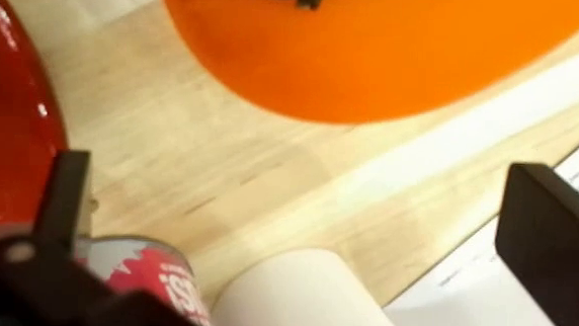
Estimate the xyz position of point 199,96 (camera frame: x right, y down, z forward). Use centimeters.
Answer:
(-2.4, -1.7, 19.4)

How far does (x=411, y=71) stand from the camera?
0.599 ft

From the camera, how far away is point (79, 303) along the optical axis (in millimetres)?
95

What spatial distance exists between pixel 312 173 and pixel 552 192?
0.093m

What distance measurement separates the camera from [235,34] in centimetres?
16.3

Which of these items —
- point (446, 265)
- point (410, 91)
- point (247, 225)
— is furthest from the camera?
point (446, 265)

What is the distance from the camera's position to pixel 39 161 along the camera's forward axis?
17.2cm

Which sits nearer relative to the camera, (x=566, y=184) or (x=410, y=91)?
(x=566, y=184)

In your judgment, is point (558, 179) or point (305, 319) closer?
point (558, 179)

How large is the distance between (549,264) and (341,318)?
0.355 feet

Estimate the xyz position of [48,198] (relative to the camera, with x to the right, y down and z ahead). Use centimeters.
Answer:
(-4.2, 0.7, 12.6)

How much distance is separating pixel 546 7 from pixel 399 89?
0.042 m

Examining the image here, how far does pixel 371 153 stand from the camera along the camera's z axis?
0.240 meters

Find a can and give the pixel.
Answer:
(159, 281)

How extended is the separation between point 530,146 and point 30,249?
20.2 centimetres

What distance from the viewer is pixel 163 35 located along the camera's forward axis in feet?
0.578

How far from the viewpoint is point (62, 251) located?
4.39 inches

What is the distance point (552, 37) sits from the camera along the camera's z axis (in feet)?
0.609
